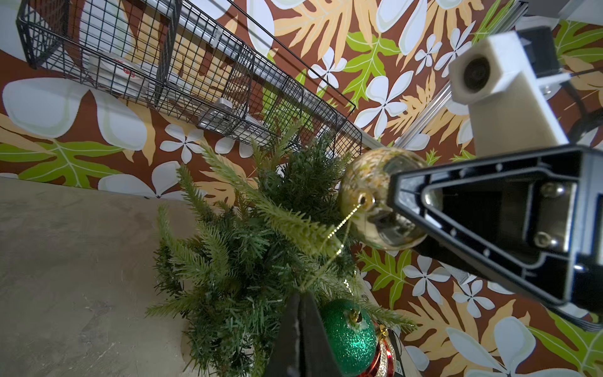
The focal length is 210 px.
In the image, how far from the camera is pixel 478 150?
156 millimetres

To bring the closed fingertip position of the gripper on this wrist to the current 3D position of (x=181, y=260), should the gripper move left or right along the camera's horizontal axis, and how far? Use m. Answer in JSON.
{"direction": "left", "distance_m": 0.117}

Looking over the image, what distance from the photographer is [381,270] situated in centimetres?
84.4

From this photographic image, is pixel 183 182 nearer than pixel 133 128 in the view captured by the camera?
Yes

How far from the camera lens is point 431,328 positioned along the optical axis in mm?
691

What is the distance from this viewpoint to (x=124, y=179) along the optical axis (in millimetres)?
484

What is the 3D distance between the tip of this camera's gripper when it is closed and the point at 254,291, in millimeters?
153

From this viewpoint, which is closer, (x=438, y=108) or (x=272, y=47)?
(x=272, y=47)

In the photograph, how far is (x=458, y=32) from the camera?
0.629 metres

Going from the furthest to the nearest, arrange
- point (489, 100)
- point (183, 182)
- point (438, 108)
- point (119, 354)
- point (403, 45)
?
1. point (438, 108)
2. point (403, 45)
3. point (119, 354)
4. point (183, 182)
5. point (489, 100)

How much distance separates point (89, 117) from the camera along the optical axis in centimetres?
38.5

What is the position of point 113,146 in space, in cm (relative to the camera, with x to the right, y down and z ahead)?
(-38.3, -7.7, 43.2)

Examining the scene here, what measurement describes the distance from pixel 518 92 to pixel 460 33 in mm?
727

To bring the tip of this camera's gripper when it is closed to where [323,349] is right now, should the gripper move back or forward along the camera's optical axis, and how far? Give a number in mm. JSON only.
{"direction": "back", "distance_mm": 32}

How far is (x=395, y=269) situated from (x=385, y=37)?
72.1 cm

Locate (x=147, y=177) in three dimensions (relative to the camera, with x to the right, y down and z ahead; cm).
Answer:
(-36.8, -1.9, 50.6)

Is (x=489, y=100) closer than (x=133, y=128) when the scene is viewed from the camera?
Yes

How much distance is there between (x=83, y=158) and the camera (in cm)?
42.2

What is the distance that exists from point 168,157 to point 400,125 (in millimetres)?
768

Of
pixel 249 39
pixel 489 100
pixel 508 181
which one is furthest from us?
pixel 249 39

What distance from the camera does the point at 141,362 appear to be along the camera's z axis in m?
0.311

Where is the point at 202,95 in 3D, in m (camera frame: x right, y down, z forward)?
(-0.204, -0.178, 0.439)

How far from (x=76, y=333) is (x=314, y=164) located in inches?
15.67

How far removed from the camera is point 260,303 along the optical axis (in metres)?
0.197

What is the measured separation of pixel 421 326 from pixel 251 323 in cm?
76.9

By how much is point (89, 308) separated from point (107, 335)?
49 millimetres

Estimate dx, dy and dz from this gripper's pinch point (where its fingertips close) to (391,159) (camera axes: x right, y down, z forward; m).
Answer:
(0.053, -0.065, 0.027)
